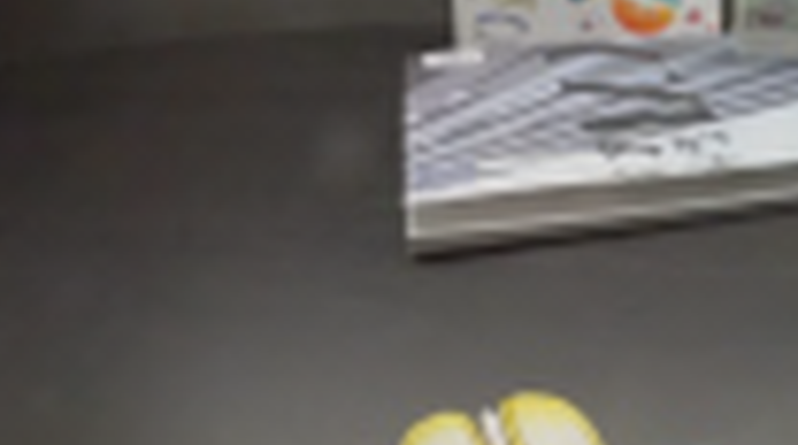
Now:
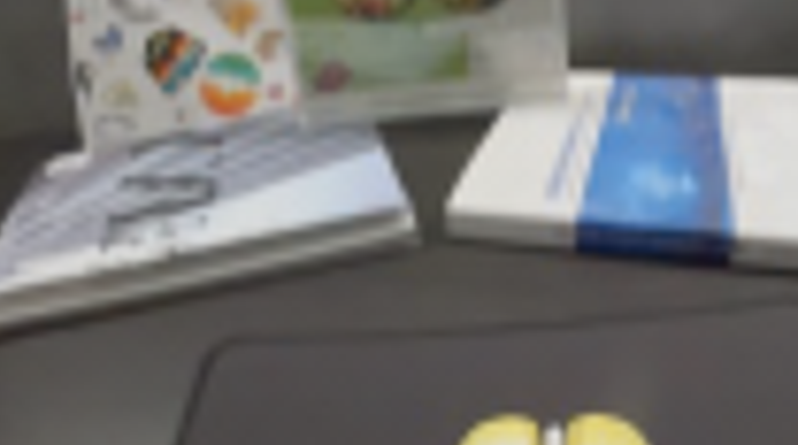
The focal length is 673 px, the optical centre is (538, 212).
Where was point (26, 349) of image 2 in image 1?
[551, 268]
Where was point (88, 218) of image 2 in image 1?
[544, 121]
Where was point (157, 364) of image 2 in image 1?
[771, 288]
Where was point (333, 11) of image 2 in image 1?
out of view
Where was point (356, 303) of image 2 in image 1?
out of view
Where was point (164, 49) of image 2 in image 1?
out of view
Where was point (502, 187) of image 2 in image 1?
out of view
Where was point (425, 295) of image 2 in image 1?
out of view
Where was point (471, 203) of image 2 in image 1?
out of view
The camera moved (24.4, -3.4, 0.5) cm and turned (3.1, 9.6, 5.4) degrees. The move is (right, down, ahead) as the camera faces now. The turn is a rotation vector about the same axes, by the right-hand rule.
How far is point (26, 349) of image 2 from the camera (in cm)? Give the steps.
Match in image 1: (551, 268)
Lens distortion: too large to triangulate
Depth by eye ≈ 28.5 cm
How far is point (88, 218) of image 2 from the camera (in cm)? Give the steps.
Match in image 1: (544, 121)
Lens distortion: too large to triangulate
Depth by eye ≈ 38.4 cm
